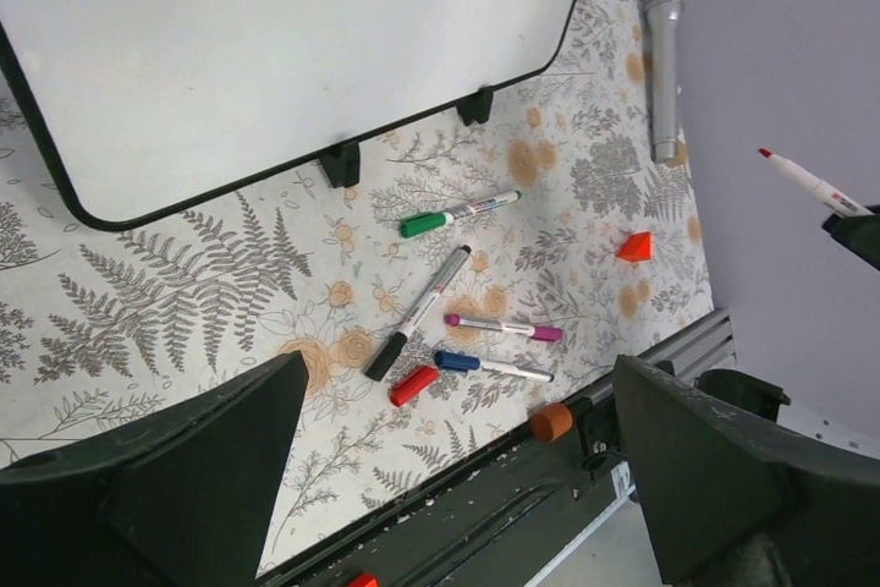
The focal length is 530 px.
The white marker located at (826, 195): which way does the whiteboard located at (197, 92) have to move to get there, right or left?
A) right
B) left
A)
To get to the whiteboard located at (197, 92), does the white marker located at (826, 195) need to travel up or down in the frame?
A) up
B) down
A)
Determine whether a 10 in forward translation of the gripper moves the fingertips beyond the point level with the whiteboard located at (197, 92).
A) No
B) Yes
B)
